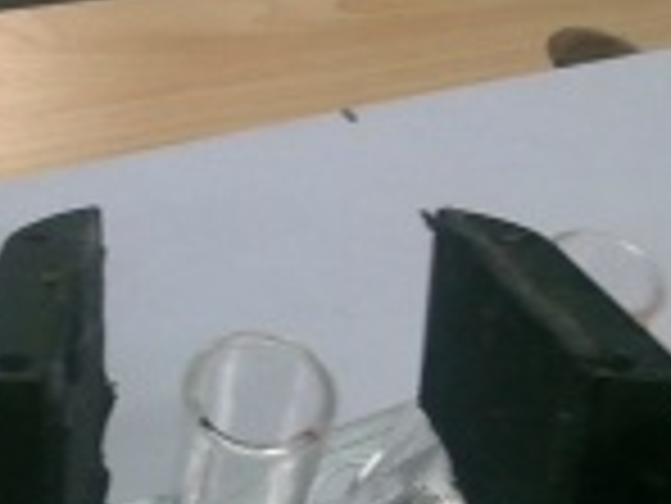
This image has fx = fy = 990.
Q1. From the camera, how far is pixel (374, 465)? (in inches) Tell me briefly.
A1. Looks like 9.0 inches.

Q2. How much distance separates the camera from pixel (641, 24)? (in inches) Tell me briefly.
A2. About 18.0 inches from the camera.

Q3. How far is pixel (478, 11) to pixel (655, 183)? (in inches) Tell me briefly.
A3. Roughly 5.0 inches in a straight line.

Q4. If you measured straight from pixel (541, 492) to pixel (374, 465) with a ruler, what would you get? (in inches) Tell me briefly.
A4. Somewhere around 5.7 inches.

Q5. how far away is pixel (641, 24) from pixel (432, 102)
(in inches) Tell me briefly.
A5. approx 6.4 inches

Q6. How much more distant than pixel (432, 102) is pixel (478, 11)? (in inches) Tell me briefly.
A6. Estimated 3.6 inches.

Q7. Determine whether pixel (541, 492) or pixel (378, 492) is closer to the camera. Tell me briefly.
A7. Pixel (541, 492) is closer.

